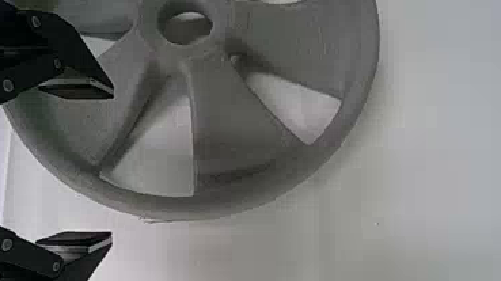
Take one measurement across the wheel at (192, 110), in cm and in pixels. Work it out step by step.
Real size ≈ 25.0 cm
Edges: (4, 110), (360, 110)
Apparent size = 360 − 4 = 356 px
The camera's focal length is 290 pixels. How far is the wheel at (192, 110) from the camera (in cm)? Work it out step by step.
Depth = focal length × real size / apparent size = 290 × 25.0 / 356 = 20.4 cm
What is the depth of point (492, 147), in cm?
24.4
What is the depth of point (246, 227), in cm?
23.5
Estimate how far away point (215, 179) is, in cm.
22.2
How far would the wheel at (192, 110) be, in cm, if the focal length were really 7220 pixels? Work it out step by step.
Depth = focal length × real size / apparent size = 7220 × 25.0 / 356 = 507.0 cm
